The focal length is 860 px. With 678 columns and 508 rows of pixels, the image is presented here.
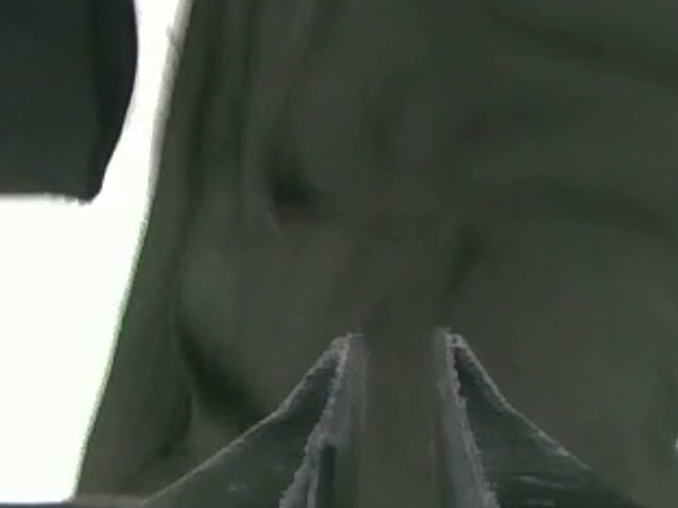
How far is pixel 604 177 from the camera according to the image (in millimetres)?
294

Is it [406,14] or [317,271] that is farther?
[317,271]

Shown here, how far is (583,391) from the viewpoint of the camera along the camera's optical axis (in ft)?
1.04

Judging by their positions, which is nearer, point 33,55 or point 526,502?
point 526,502

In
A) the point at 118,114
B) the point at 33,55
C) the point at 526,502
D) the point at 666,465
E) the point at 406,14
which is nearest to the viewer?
the point at 526,502

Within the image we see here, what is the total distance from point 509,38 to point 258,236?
108 mm

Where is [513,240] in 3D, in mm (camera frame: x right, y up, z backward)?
(61, 5, -297)

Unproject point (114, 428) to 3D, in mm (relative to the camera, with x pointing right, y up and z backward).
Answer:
(-79, -62, -309)

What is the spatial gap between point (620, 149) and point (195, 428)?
0.18 meters

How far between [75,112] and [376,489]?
0.18 metres

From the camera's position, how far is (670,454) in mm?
327

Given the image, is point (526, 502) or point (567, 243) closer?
point (526, 502)

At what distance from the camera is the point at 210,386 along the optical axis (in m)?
0.31

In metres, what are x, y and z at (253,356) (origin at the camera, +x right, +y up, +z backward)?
(-0.030, -0.036, -0.306)

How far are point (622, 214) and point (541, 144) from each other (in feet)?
0.13

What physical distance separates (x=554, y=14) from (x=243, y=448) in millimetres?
228

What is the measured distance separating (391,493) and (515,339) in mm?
75

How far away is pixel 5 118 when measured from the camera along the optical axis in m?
0.22

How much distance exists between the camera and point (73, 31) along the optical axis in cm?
21.9

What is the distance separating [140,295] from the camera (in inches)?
11.78

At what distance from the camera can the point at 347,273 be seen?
30.2cm

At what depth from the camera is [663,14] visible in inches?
11.25

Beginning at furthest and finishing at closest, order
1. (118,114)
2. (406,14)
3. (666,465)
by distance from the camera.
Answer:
(666,465) → (406,14) → (118,114)
